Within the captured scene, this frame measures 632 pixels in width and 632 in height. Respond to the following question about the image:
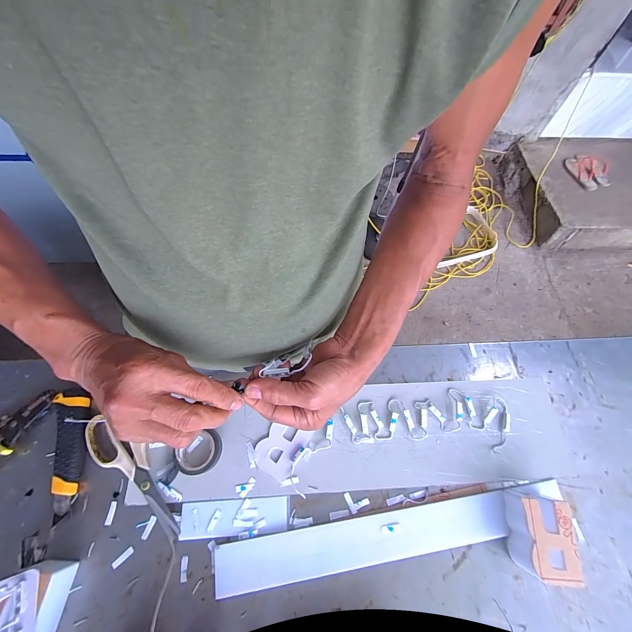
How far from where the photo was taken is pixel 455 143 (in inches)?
10.04

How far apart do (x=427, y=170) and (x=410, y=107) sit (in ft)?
0.474

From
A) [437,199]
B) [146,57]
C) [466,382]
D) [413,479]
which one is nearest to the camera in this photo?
[146,57]

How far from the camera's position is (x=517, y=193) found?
1640 mm

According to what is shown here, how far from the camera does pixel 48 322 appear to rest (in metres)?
0.251

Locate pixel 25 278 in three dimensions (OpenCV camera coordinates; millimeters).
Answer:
(-259, -34, 258)

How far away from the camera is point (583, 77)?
1.401 meters

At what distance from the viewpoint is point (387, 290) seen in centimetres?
30.7

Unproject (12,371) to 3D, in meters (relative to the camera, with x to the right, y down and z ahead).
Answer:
(-0.462, 0.085, 0.439)

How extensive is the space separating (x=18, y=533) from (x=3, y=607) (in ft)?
0.268

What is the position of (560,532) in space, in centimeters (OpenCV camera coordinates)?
(28.7, 25.4, 33.9)

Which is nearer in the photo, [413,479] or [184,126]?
[184,126]

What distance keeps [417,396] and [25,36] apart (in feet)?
1.590

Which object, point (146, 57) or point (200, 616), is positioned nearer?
point (146, 57)

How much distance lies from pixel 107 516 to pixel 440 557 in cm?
42.2

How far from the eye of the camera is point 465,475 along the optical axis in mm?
399

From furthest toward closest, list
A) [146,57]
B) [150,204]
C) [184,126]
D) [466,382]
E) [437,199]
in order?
[466,382] → [437,199] → [150,204] → [184,126] → [146,57]

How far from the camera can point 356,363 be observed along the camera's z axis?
282 millimetres

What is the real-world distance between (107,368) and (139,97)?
0.635 feet

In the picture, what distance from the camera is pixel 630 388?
1.529 feet

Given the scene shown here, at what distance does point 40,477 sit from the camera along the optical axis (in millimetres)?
381

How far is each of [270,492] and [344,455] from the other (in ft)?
0.356

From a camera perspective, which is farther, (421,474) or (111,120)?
(421,474)
